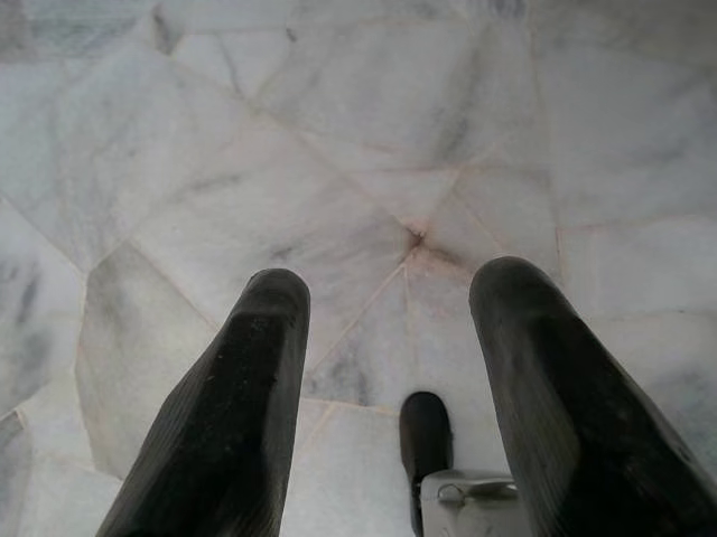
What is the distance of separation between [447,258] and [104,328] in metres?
0.54

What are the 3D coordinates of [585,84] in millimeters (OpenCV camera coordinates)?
(416, -343, 826)

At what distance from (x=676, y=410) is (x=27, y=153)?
1111 mm

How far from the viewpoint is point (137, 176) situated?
76.3 cm

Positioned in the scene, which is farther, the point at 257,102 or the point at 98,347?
the point at 257,102

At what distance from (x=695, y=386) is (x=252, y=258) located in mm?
673

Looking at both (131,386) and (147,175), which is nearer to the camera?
(131,386)

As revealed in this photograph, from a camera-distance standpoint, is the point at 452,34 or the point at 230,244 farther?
the point at 452,34

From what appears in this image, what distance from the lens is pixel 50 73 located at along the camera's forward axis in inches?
33.07

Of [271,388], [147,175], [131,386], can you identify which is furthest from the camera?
[147,175]

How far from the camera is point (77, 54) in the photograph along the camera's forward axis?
849 millimetres

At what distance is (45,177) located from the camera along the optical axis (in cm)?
77.4

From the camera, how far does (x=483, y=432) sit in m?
0.63

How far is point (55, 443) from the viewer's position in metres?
0.68

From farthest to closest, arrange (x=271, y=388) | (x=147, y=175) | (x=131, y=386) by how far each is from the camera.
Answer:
(x=147, y=175) > (x=131, y=386) > (x=271, y=388)

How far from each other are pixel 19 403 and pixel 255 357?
2.713ft

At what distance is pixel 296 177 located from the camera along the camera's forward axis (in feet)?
2.46

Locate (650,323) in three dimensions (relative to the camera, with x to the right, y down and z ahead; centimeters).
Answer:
(43.2, 7.8, 66.7)

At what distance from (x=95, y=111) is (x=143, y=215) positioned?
23.8 centimetres

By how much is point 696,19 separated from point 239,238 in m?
0.96

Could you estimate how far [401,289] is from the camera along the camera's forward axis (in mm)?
687

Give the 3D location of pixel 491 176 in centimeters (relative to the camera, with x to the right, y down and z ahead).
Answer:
(21.5, -15.4, 73.6)

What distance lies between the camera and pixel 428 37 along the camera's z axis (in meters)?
0.82
